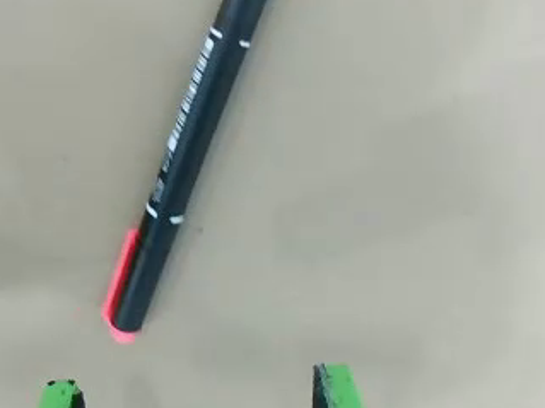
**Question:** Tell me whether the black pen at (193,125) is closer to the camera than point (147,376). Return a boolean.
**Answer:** True

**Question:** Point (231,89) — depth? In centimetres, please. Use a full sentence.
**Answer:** Along the camera's viewing axis, point (231,89) is 15.6 cm out.

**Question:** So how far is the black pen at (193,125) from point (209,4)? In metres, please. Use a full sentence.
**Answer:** The real-world distance between the black pen at (193,125) and point (209,4) is approximately 0.031 m.

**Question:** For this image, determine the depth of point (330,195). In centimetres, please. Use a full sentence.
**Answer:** Relative to the camera, point (330,195) sits at a depth of 18.0 cm.

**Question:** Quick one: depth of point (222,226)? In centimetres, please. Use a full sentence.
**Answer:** Point (222,226) has a depth from the camera of 18.1 cm.

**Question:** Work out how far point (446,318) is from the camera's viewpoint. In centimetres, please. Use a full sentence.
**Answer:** The distance from the camera to point (446,318) is 20.7 cm.

